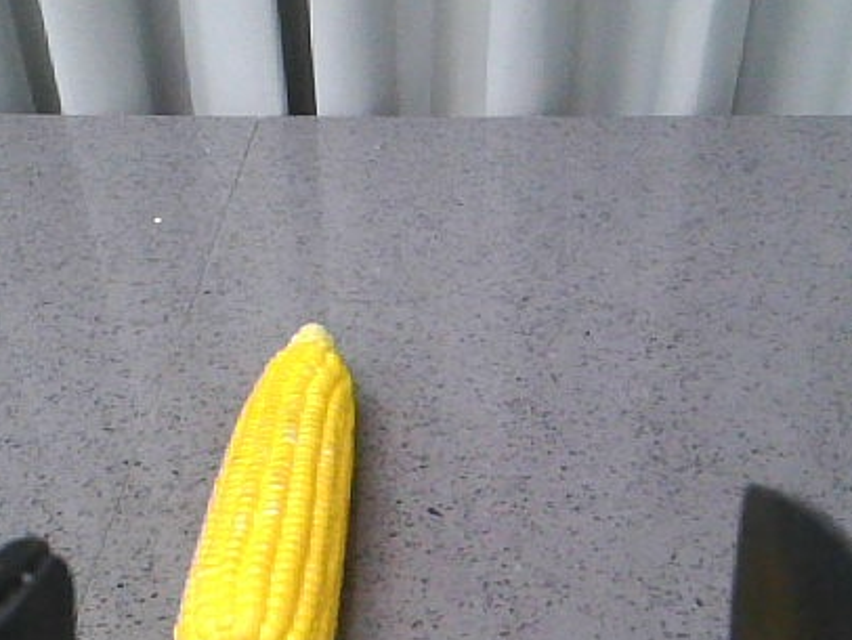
Prompt: To close the horizontal gap between the corn and the gripper by moving only the corn, should it be shifted left or right? Return JSON.
Response: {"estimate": "right"}

Prompt: Would a rule saying the gripper must be to the left of the corn, in the camera's view, be satisfied? Return JSON.
Response: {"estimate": "no"}

